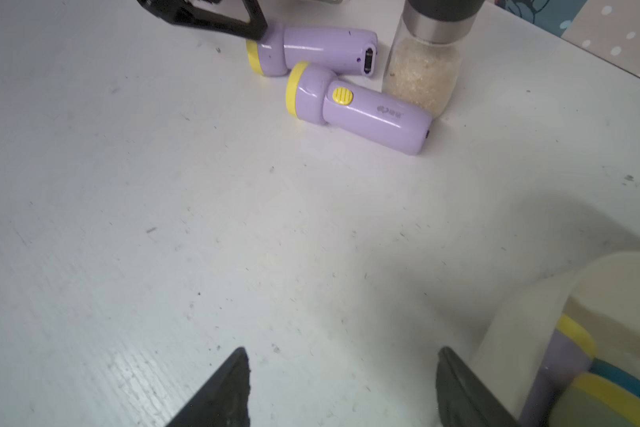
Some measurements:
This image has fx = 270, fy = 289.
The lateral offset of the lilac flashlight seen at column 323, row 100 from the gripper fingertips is 0.019 m left.
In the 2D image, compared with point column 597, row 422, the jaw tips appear higher.
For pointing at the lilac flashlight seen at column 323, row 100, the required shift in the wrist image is up.
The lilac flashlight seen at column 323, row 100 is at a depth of 0.219 m.
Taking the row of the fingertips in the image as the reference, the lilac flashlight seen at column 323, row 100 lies above it.
